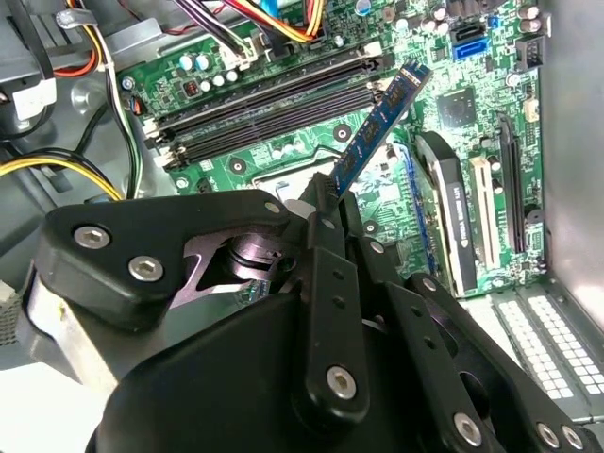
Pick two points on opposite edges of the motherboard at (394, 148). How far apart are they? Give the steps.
Real span ≈ 25.2 cm
Edges: (157, 148), (541, 148)
Span in the image = 541 − 157 = 384 px
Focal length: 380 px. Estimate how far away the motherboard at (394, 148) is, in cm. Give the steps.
Distance = focal length × real span / span in the image = 380 × 25.2 / 384 = 24.9 cm
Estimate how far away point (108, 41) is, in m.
0.229
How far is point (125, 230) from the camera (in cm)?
7.9
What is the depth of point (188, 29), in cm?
22.5
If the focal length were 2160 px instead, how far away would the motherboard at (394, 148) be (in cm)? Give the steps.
Distance = focal length × real span / span in the image = 2160 × 25.2 / 384 = 141.8 cm
